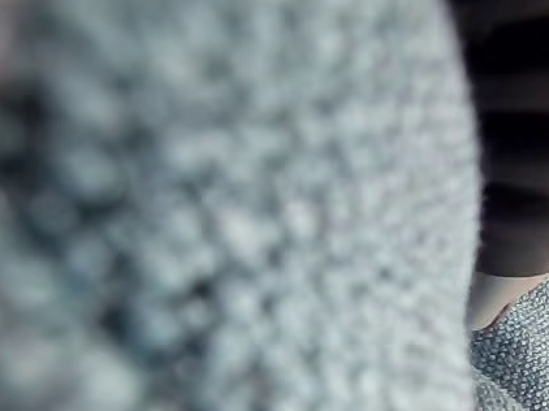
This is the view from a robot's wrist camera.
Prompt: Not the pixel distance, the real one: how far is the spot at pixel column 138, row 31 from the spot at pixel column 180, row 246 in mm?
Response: 37 mm

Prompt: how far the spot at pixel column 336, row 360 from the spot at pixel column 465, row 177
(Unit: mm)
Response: 43 mm

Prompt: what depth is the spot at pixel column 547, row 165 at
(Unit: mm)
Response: 67 mm

